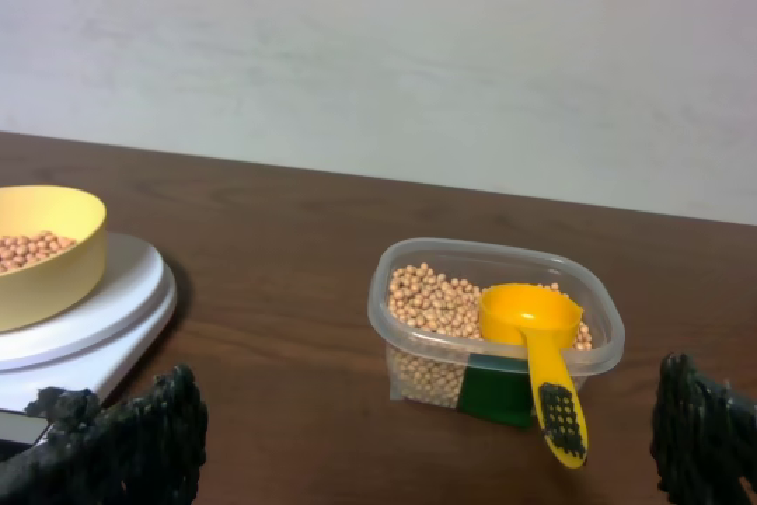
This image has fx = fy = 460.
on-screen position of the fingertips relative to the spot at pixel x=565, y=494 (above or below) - above
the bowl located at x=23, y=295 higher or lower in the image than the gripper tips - higher
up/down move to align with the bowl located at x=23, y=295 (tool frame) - 5 centimeters down
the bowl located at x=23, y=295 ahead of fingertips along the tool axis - 14 centimeters
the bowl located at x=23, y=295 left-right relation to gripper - left
